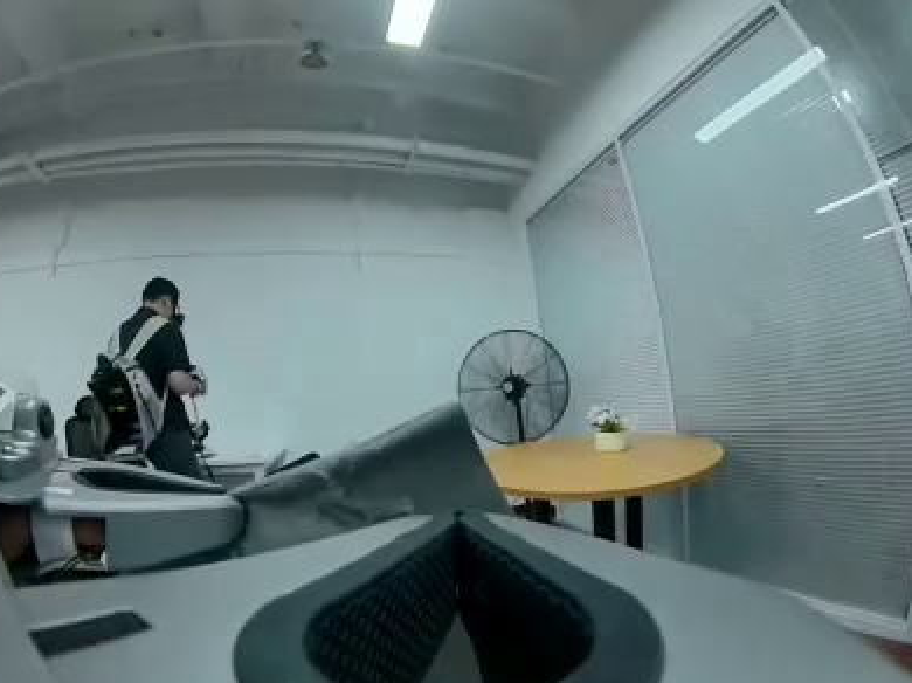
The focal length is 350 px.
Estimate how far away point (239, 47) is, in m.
1.89
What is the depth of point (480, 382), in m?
2.46
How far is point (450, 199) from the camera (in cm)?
296.6
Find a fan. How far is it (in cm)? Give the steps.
Location: (510, 384)
Opposite edges: (459, 387), (567, 387)
Span in the image = 567 - 459 = 108 px
Actual span: about 75.2 cm
Distance from the camera = focal length * actual span / span in the image = 350 * 75.2 / 108 = 243.7 cm
